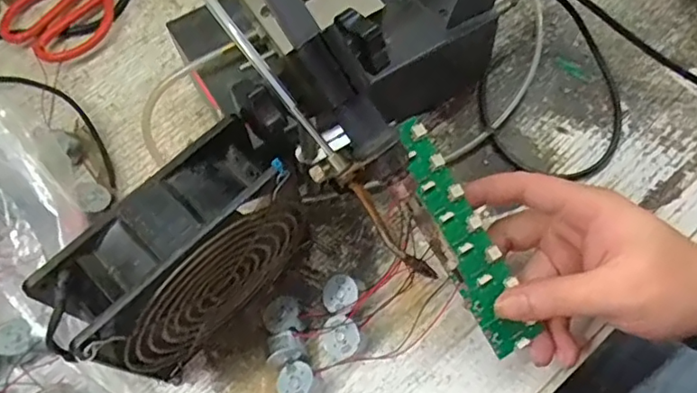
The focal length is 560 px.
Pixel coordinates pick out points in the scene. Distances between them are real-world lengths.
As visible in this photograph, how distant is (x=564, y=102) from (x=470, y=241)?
0.514 feet

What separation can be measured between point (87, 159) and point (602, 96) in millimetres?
367

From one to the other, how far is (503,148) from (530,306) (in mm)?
132

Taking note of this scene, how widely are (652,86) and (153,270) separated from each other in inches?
14.20

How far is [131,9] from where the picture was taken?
1.473 feet

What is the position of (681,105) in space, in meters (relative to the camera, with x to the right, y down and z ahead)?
(0.235, -0.064, 0.397)

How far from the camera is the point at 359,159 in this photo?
0.830ft

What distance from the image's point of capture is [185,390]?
1.087ft

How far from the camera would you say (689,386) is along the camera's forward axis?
0.430 meters

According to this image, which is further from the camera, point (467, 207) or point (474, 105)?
point (474, 105)

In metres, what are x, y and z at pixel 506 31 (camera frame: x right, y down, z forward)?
(0.121, -0.127, 0.431)

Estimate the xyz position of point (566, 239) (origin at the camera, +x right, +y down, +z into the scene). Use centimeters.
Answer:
(12.1, 2.4, 31.1)

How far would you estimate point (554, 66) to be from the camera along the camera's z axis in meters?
0.416

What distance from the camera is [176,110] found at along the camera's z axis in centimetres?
41.0

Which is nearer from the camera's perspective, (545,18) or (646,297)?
(646,297)

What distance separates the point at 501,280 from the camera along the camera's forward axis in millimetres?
307

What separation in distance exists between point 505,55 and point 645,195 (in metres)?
0.141

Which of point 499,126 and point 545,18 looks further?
point 545,18

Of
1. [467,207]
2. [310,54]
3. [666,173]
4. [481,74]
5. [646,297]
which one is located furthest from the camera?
[481,74]

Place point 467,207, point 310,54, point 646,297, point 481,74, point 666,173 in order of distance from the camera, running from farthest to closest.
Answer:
1. point 481,74
2. point 666,173
3. point 467,207
4. point 646,297
5. point 310,54

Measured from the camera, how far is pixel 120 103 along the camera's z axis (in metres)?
0.419

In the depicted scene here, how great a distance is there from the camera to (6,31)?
1.434ft

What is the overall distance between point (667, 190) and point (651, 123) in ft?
0.171
